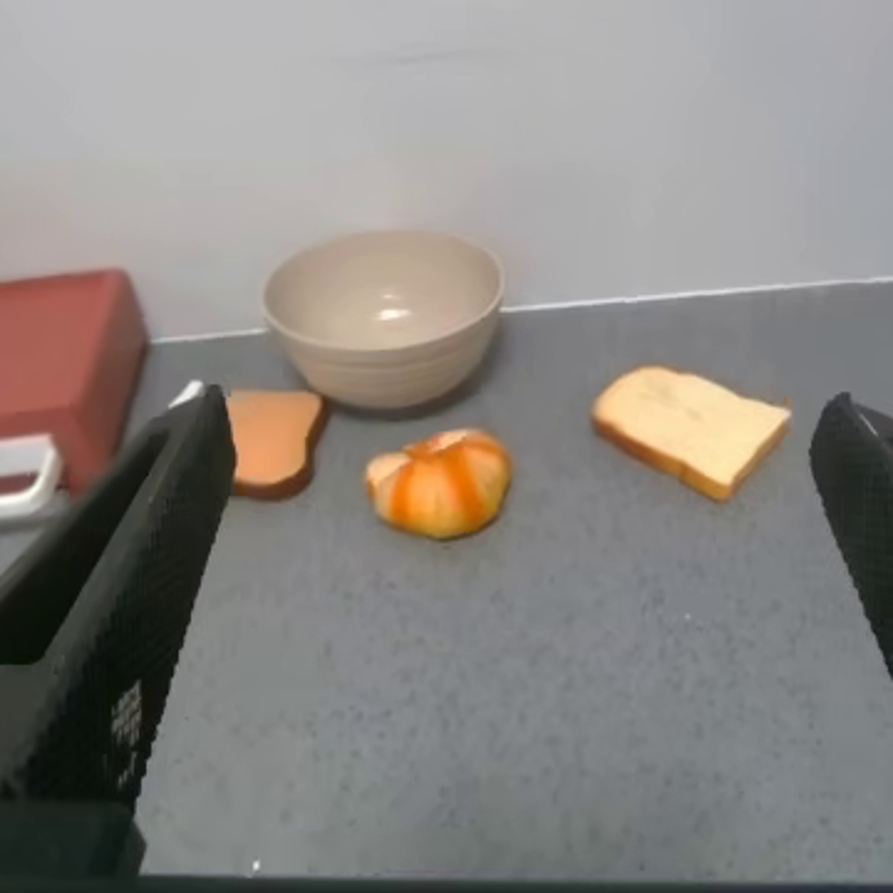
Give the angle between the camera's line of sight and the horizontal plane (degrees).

40

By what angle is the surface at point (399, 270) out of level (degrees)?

59

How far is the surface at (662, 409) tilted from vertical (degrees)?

90

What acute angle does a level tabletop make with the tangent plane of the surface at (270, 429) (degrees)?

0

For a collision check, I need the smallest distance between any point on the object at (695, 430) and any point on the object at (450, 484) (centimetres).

9.0

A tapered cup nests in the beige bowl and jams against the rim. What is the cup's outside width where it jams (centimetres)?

18.4

